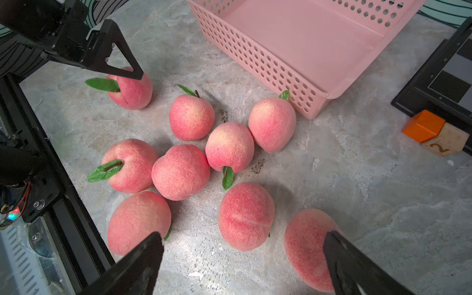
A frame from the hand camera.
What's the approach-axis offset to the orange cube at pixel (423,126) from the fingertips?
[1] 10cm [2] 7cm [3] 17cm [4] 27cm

3

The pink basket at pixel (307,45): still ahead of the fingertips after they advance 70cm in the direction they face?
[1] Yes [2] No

2

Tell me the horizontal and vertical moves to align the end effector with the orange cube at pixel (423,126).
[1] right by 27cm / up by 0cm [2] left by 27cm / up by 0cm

1

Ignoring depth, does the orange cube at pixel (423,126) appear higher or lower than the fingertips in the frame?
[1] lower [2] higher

2

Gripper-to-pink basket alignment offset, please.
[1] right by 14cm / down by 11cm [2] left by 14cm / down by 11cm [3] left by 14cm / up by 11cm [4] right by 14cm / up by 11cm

4

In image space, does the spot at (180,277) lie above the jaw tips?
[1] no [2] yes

1

